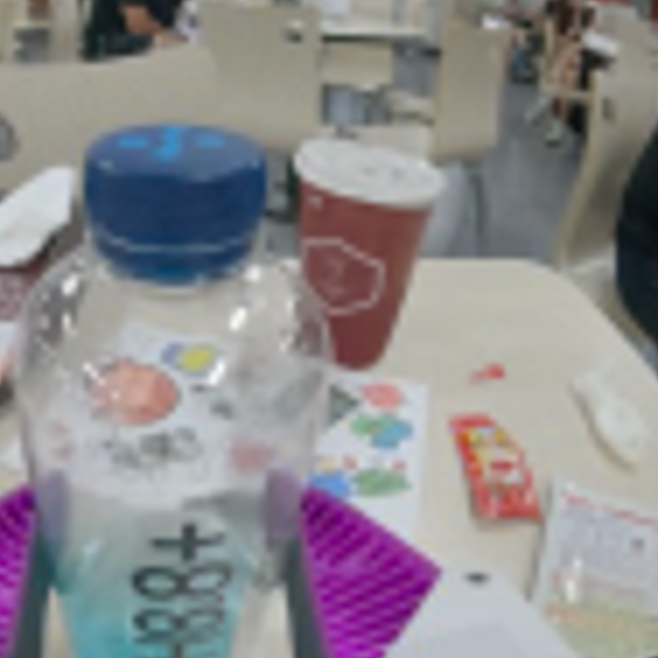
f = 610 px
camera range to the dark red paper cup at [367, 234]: 34 centimeters.
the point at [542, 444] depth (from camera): 36 centimeters.
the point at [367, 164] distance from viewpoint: 36 centimeters.
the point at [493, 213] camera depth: 276 centimeters.
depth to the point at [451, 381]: 40 centimeters.
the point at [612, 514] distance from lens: 31 centimeters.
